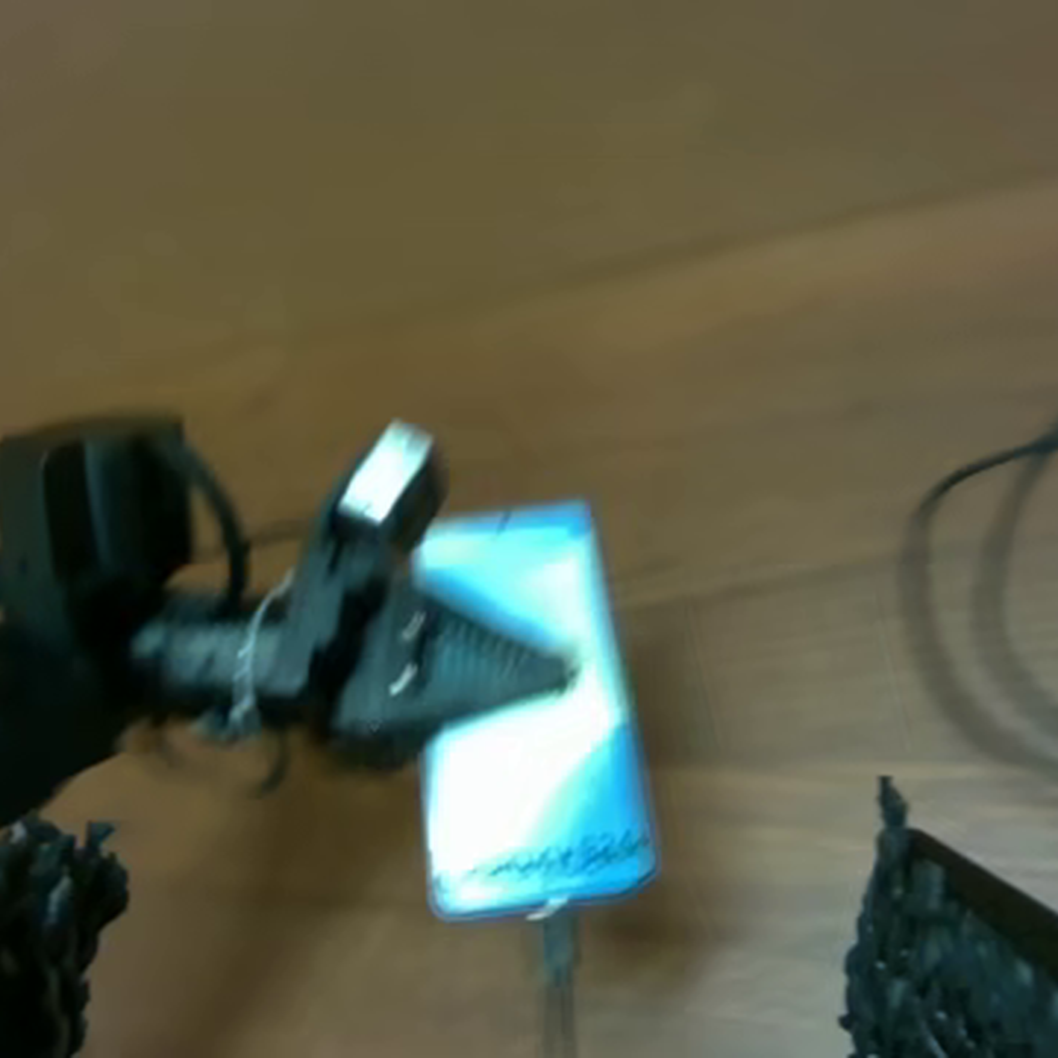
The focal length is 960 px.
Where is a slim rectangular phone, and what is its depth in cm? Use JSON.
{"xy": [539, 818], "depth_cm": 34.0}
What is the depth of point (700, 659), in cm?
50.5
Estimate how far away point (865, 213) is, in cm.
62.6
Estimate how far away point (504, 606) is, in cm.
37.5
